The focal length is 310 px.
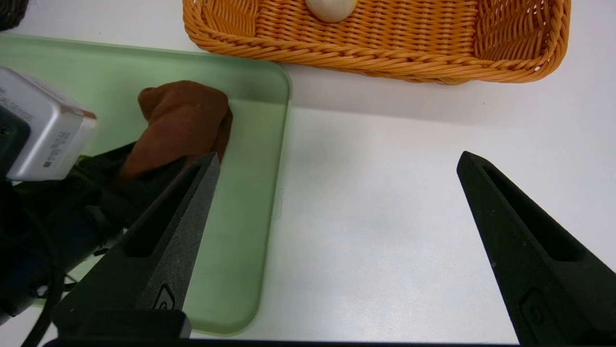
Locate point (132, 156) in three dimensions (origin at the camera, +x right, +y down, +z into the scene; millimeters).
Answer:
(-146, -15, 254)

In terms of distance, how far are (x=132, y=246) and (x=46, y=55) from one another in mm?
396

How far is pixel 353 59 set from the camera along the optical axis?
235 mm

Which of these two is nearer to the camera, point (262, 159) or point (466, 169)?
point (466, 169)

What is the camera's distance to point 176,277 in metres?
0.080

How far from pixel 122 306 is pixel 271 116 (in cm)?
27.5

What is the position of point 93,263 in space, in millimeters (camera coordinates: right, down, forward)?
(-213, 86, 304)

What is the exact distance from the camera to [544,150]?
30.8 cm

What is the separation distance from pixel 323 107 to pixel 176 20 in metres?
0.195

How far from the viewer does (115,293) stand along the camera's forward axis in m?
0.063

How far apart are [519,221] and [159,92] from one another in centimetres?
28.8

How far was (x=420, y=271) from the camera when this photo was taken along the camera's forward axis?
294 mm

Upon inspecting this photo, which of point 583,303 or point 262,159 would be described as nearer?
point 583,303

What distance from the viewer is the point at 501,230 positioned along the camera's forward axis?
8.8cm

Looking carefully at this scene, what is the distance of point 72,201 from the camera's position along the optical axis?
0.197 m

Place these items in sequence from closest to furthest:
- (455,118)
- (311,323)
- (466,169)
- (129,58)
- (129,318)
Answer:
(129,318) → (466,169) → (311,323) → (455,118) → (129,58)

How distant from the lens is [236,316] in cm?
29.3

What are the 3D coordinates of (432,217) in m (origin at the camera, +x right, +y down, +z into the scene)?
(0.118, 0.040, 0.301)

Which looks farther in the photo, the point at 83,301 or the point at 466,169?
the point at 466,169

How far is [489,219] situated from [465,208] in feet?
0.750

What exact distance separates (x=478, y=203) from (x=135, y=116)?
1.107 ft

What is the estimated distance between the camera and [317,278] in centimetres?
29.7

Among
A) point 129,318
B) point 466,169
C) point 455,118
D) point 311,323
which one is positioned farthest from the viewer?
point 455,118
